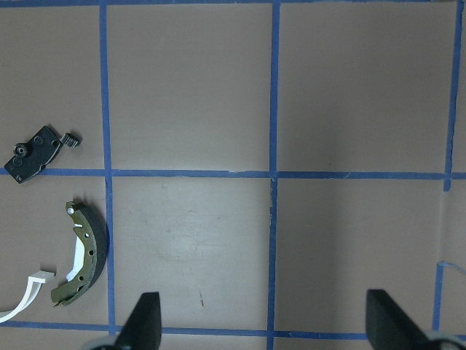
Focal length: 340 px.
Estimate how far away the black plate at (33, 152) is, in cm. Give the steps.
Real span ≈ 9.1 cm
Edge pixels: (8, 173), (60, 135)
Span in pixels = √((60 - 8)² + (173 - 135)²) = 64 px
Depth = focal length · real span / span in pixels = 340 · 9.1 / 64 = 48.3 cm
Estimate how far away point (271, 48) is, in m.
0.45
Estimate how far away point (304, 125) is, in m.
0.47
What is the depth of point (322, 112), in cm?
46.4
